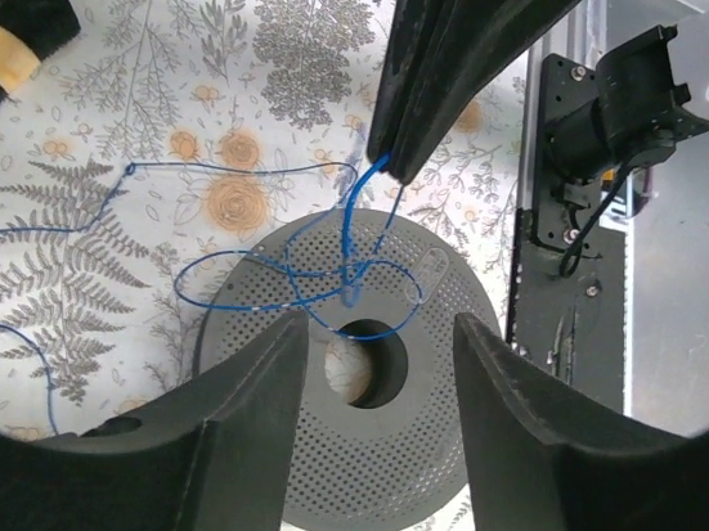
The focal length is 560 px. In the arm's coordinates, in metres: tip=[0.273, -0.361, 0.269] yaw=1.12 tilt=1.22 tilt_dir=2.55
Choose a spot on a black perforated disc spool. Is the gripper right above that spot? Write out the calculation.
Black perforated disc spool: at (376, 459)
Spot straight below the gripper: (246, 387)
Error right in the picture ≈ 0.071 m
Error up in the picture ≈ -0.044 m
Picture right, in the arm's axes = (cos(yaw), sin(yaw)) = (cos(1.12), sin(1.12)) = (0.436, 0.900)
Picture up, in the arm's axes = (-sin(yaw), cos(yaw)) = (-0.900, 0.436)
Move = error right * picture right + error up * picture up = 0.071 * (0.436, 0.900) + (-0.044) * (-0.900, 0.436) = (0.071, 0.045) m
New position = tip + move = (0.273, -0.361) + (0.071, 0.045) = (0.344, -0.316) m
Length of the move = sqrt(0.071^2 + 0.045^2) = 0.084 m
Lined up (within 0.02 m)? 0.084 >= 0.02, so no
